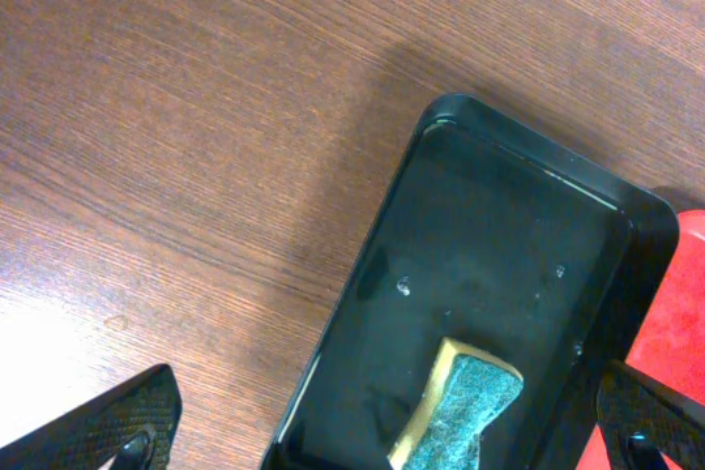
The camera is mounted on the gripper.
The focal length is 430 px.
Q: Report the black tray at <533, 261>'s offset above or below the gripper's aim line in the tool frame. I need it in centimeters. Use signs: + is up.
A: -7.6
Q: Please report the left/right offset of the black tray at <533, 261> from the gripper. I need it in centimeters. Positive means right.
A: +10.2
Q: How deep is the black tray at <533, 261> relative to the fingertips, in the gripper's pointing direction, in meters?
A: 0.191
